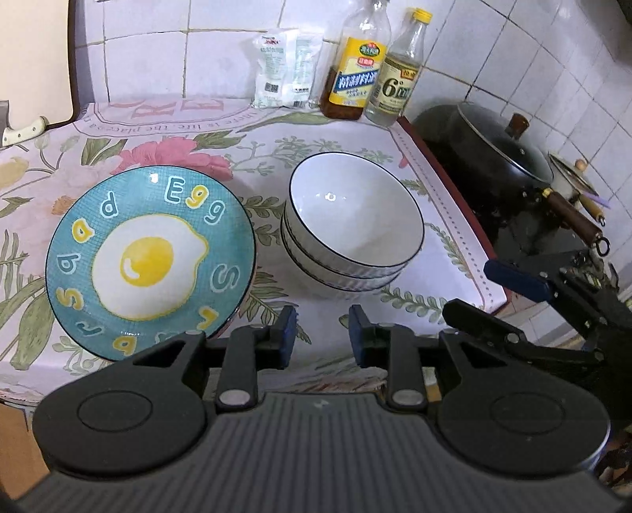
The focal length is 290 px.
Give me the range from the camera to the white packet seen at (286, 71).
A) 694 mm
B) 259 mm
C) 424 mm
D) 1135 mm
C)
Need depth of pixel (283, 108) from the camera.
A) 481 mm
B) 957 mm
A)
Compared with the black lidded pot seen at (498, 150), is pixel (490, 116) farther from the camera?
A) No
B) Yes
B)
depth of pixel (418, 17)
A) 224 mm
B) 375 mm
B)
